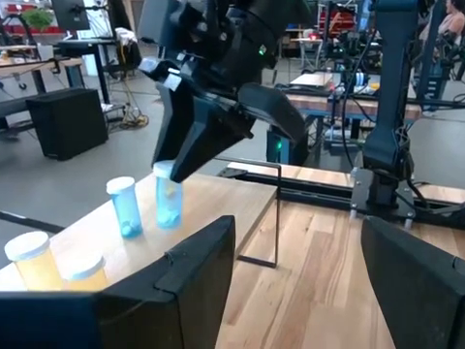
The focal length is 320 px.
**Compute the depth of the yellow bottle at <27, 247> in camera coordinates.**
22.9 cm

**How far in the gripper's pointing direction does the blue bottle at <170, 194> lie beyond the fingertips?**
18.4 cm

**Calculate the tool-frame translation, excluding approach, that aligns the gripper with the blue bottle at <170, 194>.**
11.4 cm left, 6.4 cm down

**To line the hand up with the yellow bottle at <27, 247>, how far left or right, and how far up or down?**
19.4 cm left, 7.2 cm down

